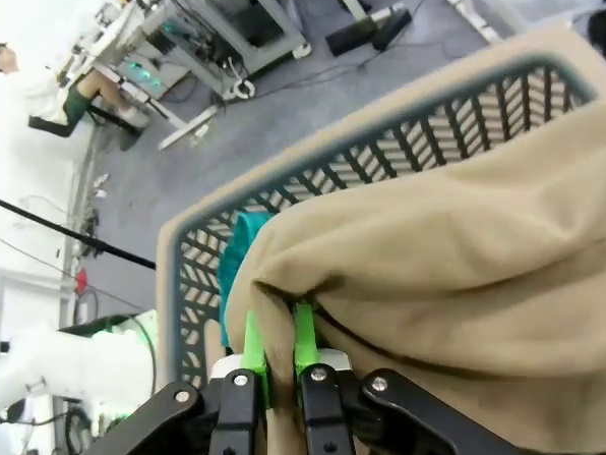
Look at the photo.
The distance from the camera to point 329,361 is 0.114m.
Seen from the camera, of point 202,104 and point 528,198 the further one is point 202,104.
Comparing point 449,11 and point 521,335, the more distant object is point 449,11.
